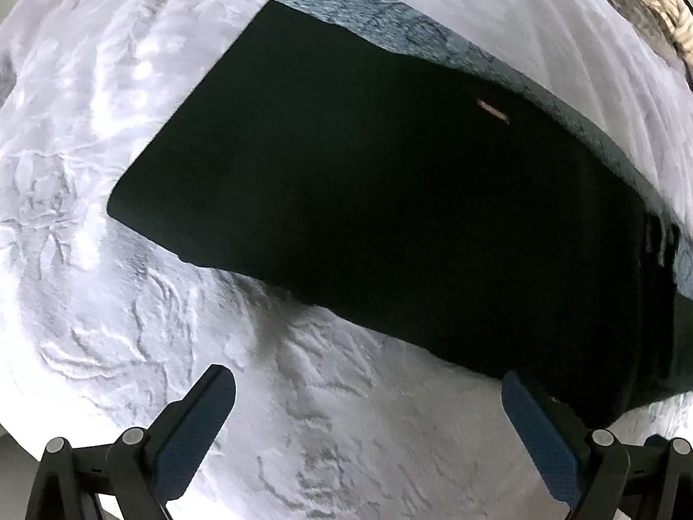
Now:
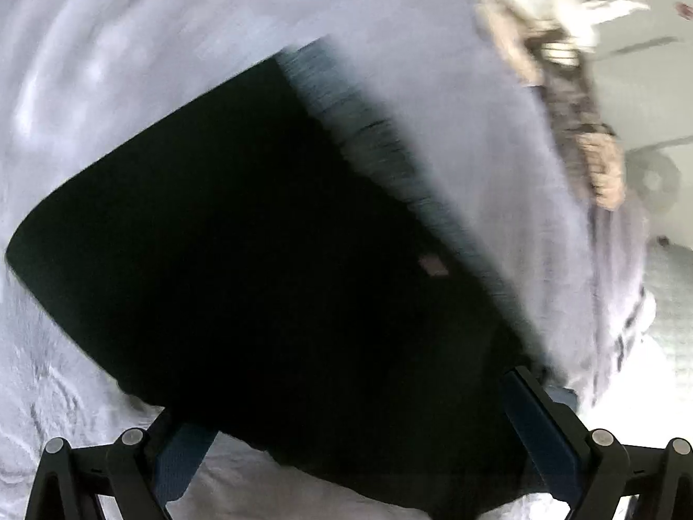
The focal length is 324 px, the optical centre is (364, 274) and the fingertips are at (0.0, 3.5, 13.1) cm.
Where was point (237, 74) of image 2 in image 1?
[250, 21]
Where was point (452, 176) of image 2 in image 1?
[500, 42]
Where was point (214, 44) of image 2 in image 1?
[227, 14]
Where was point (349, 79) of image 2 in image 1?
out of view
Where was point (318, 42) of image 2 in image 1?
out of view
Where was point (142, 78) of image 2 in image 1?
[179, 58]
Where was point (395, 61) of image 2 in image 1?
out of view
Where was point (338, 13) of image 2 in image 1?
out of view
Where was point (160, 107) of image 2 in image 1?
[201, 69]
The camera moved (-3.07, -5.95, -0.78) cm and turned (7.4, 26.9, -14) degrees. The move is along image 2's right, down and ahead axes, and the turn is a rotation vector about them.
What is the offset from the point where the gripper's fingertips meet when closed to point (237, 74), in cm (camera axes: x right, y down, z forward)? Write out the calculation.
Match in image 1: (250, 21)
Lens distortion: too large to triangulate
Depth ≈ 14.5 cm
Right of the camera ≈ -7.0 cm
Down from the camera ≈ -11.2 cm
Offset = (right, down, depth) - fingertips = (-7.0, -11.2, 14.5) - (0.0, 3.5, 13.1) = (-7.0, -14.7, 1.4) cm
Between the fingers? no
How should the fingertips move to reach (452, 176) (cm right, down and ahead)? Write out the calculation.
Match in image 1: (500, 42)
Lens distortion: too large to triangulate
Depth ≈ 26.6 cm
Right of the camera ≈ 7.7 cm
Down from the camera ≈ -8.6 cm
Offset = (right, down, depth) - fingertips = (7.7, -8.6, 26.6) - (0.0, 3.5, 13.1) = (7.7, -12.1, 13.5) cm
Between the fingers? no
